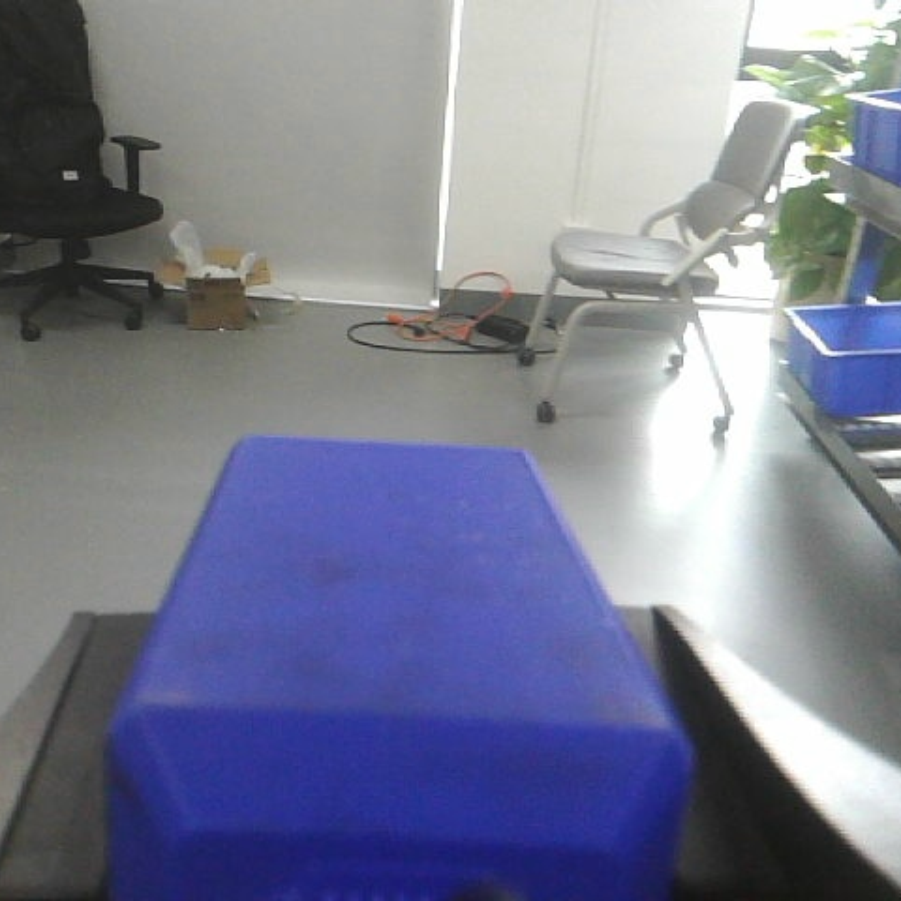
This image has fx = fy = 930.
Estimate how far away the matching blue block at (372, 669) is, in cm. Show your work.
Physical span: about 4.2 cm
Opposite edges: (136, 669), (652, 669)
Span in pixels = 652 - 136 = 516 px
Distance from the camera = focal length * physical span / span in pixels = 930 * 4.2 / 516 = 7.6 cm
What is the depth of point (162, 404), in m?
2.57
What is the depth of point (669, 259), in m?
2.52
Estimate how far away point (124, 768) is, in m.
0.07
